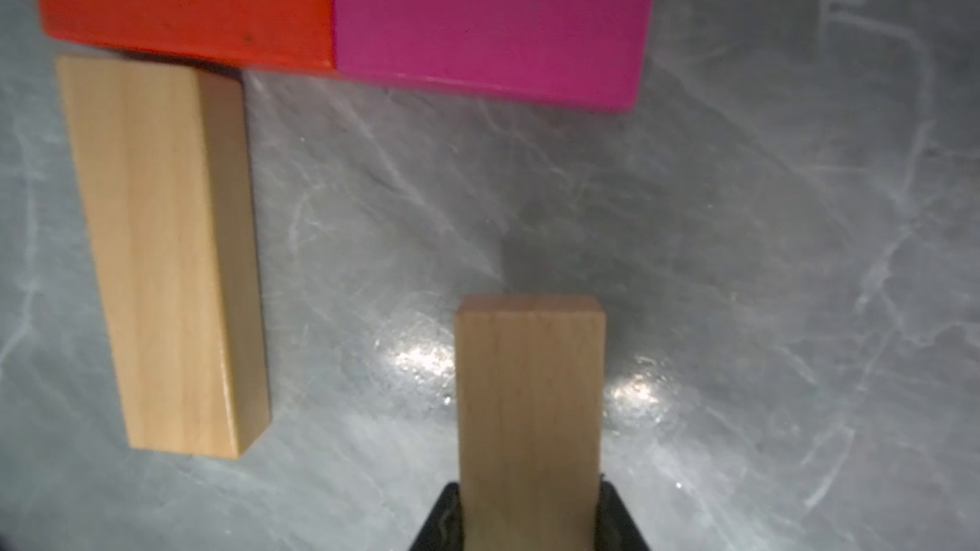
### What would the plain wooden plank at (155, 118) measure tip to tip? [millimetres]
87 mm

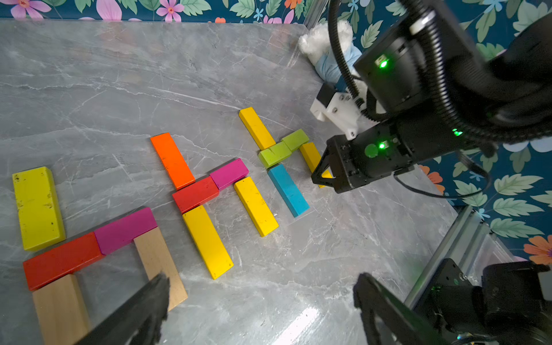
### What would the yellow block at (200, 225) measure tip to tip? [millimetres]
90 mm

